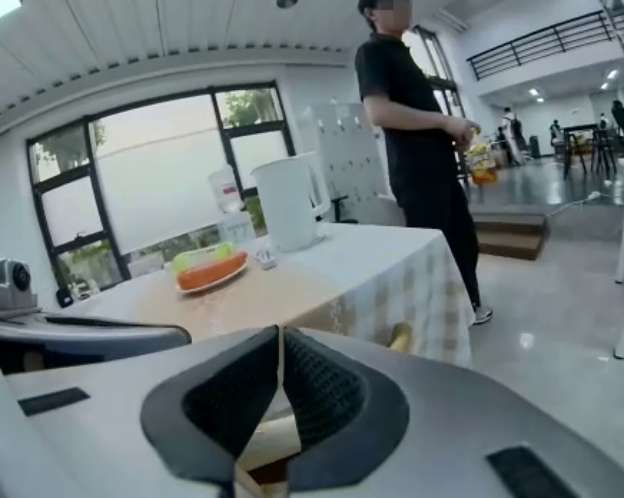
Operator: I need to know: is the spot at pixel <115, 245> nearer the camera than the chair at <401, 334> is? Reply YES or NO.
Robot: NO
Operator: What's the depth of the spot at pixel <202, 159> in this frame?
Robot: Its depth is about 232 cm.
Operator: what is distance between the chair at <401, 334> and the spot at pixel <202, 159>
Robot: approx 276 cm
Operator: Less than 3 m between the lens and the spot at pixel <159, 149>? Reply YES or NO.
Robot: YES
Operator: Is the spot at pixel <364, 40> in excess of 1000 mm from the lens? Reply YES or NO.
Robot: YES
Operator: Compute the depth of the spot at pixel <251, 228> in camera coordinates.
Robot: Close to 208 cm.
